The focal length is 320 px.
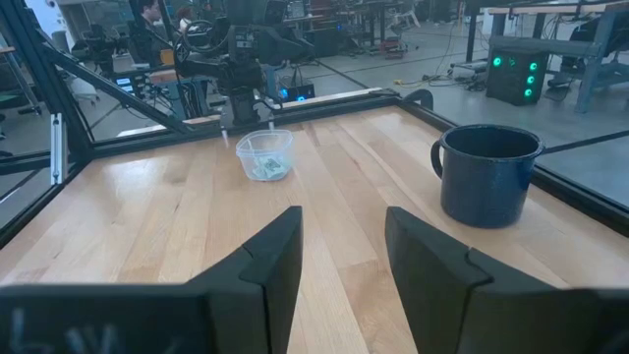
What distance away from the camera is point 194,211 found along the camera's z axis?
1.494 feet

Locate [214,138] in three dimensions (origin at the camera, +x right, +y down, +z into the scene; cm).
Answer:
(-22.6, -8.8, 72.7)

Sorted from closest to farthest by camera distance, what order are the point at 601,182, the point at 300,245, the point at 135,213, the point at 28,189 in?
the point at 300,245, the point at 135,213, the point at 28,189, the point at 601,182

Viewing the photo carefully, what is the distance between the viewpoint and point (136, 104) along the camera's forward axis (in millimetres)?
680

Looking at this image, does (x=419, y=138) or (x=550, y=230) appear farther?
(x=419, y=138)

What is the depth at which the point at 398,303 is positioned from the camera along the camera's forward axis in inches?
11.11

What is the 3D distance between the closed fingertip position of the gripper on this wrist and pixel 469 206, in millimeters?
296

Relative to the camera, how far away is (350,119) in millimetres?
736

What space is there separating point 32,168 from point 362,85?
141.89 inches

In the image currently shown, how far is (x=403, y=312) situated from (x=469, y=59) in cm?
480.7

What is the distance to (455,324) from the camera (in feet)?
0.21

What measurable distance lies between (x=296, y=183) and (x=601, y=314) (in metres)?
0.47

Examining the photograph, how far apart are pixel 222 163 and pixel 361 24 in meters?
4.94

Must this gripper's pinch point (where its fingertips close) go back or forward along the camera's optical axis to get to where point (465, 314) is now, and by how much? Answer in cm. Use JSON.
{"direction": "back", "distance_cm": 5.0}

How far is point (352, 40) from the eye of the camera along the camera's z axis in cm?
496.1

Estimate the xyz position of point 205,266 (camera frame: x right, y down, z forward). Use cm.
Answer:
(-11.9, 9.9, 35.0)

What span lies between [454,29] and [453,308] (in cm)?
550.3

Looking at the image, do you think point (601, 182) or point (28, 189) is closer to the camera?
point (28, 189)

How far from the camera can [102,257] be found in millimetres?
386

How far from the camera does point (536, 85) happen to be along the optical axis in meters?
3.27

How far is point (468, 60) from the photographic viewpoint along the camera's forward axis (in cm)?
431.0

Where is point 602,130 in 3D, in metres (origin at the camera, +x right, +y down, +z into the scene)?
(2.389, -0.387, 2.617)

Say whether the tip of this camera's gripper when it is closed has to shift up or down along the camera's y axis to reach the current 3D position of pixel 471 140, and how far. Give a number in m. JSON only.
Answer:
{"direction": "up", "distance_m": 0.065}

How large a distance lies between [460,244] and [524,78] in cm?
396.5

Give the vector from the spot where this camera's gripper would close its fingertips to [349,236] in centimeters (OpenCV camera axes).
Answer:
(3.0, 5.0, 26.1)

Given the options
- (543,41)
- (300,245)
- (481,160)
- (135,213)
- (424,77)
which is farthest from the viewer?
(424,77)

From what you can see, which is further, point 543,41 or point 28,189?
point 543,41
